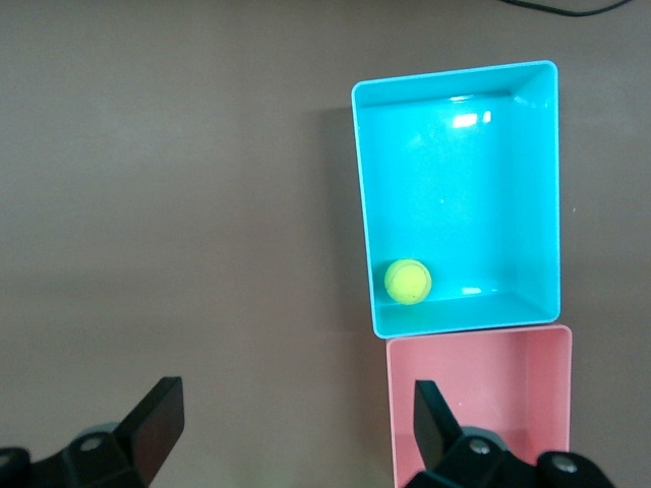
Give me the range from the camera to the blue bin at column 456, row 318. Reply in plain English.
The blue bin at column 456, row 318 lies at roughly 21.1 inches from the camera.

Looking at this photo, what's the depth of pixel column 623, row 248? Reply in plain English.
The estimated depth of pixel column 623, row 248 from the camera is 22.9 inches.

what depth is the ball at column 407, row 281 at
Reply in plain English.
In this image, the depth of the ball at column 407, row 281 is roughly 21.0 inches.

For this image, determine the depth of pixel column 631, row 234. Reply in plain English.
By my estimate, pixel column 631, row 234 is 22.8 inches from the camera.

